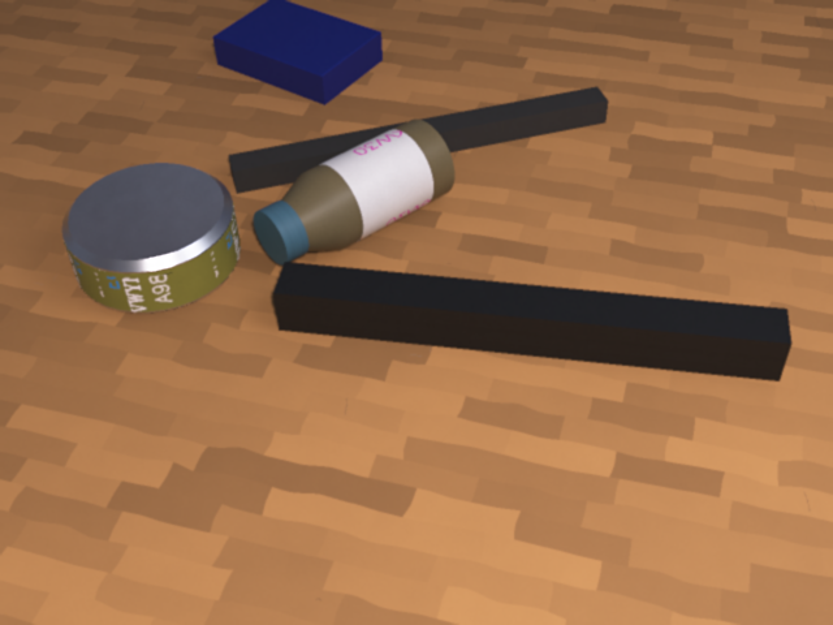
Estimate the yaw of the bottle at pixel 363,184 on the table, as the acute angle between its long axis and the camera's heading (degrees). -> 52°
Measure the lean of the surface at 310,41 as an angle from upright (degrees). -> 90°
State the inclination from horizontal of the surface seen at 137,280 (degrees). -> 90°
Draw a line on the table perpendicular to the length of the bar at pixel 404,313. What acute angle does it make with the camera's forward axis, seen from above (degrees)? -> 9°
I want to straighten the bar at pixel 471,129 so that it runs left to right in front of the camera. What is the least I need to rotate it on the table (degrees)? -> 16°
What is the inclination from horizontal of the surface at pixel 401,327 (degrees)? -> 90°
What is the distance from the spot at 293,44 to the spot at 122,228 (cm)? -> 20.4 cm
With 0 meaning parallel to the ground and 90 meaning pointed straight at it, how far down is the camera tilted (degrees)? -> 44°
